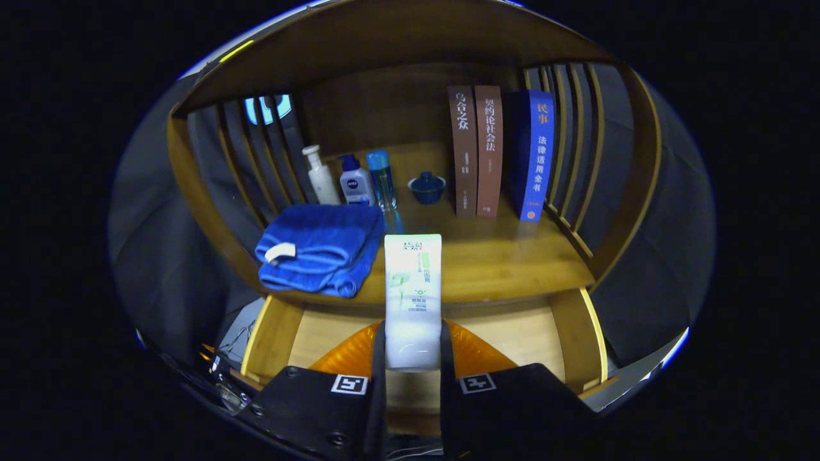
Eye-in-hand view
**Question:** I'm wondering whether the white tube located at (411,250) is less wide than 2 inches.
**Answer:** Yes.

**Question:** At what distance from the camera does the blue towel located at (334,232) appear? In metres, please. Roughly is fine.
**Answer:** Estimated at 0.28 metres.

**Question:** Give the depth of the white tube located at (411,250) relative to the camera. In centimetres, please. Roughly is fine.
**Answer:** I'd say 15 centimetres.

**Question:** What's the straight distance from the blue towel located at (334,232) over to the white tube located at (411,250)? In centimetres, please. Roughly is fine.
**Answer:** About 17 centimetres, straight-line.

